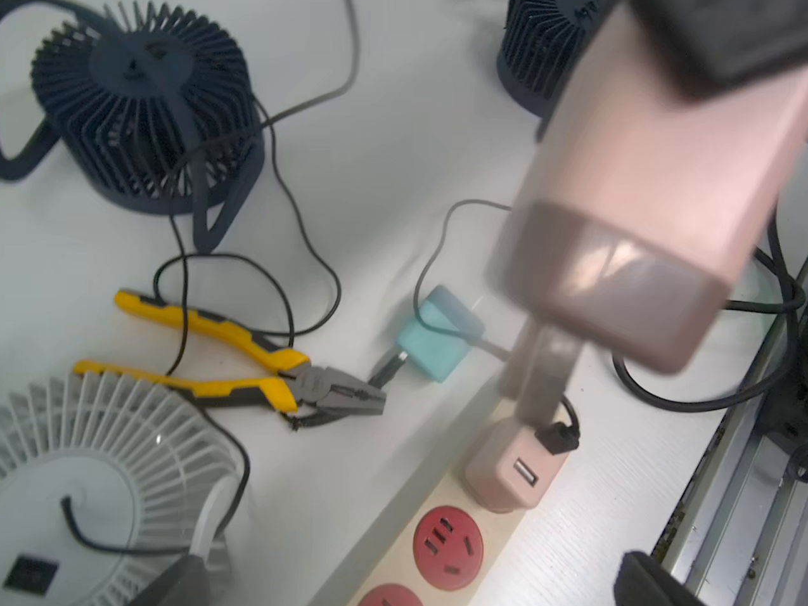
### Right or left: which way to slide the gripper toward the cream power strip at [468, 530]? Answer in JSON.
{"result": "right"}

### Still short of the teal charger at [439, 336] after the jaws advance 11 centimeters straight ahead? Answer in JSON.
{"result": true}

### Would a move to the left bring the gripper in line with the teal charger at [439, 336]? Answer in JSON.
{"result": false}

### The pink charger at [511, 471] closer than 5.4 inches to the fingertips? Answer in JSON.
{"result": true}

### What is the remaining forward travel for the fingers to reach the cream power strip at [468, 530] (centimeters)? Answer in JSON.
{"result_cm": 9.2}

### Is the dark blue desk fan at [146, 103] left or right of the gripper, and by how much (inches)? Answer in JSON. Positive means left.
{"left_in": 6.3}

